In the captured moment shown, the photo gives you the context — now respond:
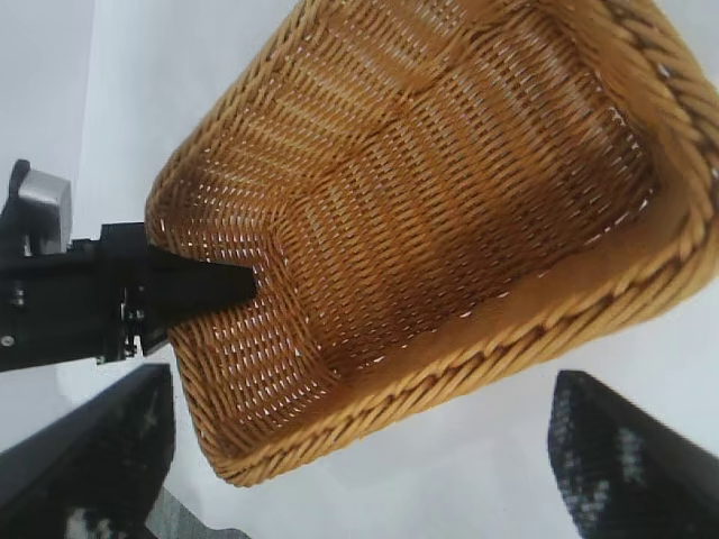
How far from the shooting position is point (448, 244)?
0.333 metres

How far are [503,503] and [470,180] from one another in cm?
18.0

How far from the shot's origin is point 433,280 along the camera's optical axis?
1.109 feet

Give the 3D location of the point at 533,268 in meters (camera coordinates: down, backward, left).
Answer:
(0.006, -0.300, -0.088)

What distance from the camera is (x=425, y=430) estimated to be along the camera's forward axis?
1.159ft

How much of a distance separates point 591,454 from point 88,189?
67.3 cm

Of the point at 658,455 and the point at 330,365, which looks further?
the point at 330,365

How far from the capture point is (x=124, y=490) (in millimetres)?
99

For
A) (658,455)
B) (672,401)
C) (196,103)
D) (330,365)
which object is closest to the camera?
(658,455)

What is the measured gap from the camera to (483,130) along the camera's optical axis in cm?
32.3

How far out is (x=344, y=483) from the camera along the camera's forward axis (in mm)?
395

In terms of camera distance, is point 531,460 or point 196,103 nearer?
point 531,460

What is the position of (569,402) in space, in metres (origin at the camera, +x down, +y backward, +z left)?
(0.028, -0.113, -0.040)

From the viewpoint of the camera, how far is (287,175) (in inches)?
14.56

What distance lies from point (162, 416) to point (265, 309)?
25.4 centimetres

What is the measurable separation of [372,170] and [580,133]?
131 millimetres

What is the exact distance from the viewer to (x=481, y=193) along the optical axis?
0.321 meters

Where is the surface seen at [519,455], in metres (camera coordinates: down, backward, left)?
(0.107, -0.313, -0.084)

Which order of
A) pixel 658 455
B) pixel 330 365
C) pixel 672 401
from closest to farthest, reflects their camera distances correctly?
1. pixel 658 455
2. pixel 672 401
3. pixel 330 365

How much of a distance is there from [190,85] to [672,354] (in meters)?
0.455

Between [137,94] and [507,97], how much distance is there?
1.419 ft

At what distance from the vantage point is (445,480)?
1.124 feet
